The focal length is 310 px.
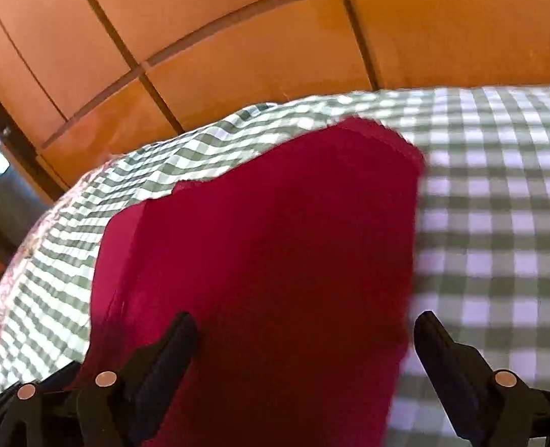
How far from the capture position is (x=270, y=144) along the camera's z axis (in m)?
0.321

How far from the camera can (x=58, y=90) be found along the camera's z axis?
596mm

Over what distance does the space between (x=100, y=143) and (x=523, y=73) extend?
88.0 cm

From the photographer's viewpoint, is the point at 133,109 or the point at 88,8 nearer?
the point at 88,8

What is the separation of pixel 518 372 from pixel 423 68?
342 mm

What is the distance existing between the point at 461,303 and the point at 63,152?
1095 mm

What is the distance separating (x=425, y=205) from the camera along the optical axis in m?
0.179

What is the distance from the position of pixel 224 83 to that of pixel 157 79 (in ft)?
0.472

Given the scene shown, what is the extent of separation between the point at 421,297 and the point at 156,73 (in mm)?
533

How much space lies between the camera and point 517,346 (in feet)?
0.343

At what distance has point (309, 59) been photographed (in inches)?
14.54

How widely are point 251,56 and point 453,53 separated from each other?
26.7cm

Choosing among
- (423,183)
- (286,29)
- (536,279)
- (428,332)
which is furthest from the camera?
(286,29)

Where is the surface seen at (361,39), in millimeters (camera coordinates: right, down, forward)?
(98, -223, 319)

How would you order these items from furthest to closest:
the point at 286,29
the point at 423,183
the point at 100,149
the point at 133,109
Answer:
the point at 100,149
the point at 133,109
the point at 286,29
the point at 423,183

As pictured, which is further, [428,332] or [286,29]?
[286,29]

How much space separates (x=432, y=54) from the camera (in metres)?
0.293

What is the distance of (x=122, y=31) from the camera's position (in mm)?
419

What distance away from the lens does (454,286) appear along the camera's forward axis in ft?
0.458

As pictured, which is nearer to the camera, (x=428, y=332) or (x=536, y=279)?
(x=428, y=332)

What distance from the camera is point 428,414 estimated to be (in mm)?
107

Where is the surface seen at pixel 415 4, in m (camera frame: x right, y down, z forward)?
(0.146, -0.244, 0.257)

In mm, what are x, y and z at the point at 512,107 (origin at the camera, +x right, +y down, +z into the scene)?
(202, -104, 199)
